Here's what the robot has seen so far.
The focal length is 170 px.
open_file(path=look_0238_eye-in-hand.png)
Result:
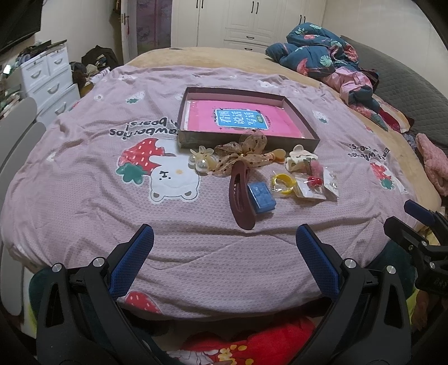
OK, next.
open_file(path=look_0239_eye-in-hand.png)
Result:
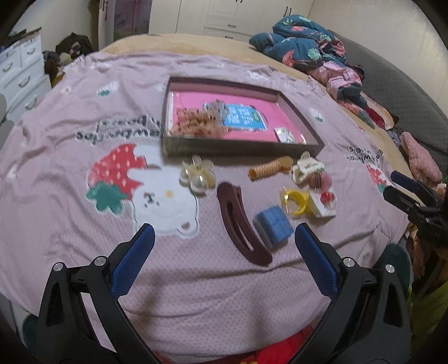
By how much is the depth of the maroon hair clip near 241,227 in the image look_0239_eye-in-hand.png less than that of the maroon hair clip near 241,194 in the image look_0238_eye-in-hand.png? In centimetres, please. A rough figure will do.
5 cm
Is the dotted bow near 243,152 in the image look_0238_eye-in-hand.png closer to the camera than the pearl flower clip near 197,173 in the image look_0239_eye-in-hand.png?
No
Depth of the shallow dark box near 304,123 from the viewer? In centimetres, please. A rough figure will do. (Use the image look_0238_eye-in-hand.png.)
40 cm
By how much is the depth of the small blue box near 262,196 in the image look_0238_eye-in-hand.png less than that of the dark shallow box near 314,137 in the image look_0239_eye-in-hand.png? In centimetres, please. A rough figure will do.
10 cm
